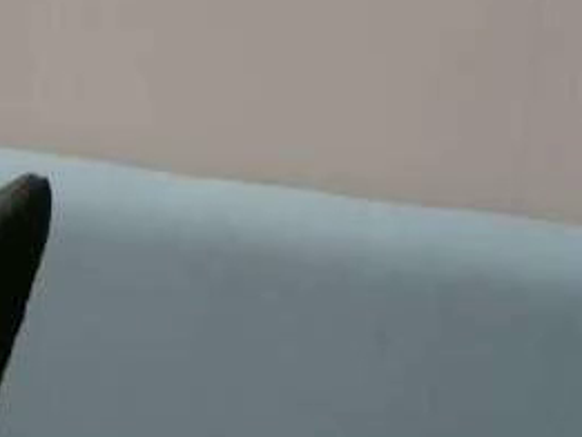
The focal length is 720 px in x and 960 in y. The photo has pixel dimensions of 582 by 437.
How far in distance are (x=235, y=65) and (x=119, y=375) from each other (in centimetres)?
27.3

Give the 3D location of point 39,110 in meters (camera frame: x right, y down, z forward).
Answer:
(-0.292, -0.093, 0.830)

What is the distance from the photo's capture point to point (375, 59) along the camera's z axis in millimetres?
761

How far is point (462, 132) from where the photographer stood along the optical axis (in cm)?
75.9

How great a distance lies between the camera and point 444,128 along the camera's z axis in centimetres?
76.1

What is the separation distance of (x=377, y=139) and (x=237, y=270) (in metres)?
0.194

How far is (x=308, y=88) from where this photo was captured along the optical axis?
2.547ft

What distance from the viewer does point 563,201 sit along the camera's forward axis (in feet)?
2.473

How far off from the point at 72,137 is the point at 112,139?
0.049 metres

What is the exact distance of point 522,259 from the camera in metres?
0.648

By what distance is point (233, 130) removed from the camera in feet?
2.613

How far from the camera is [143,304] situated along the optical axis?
71.2 cm

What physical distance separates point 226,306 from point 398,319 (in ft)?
0.533

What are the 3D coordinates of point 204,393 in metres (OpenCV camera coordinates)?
(-0.085, 0.128, 0.704)

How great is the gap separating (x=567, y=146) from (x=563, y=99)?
0.119ft

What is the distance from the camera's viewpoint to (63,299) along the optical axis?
0.729 meters

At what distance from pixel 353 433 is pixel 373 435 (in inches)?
0.73

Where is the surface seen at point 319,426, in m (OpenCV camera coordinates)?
(0.026, 0.148, 0.684)
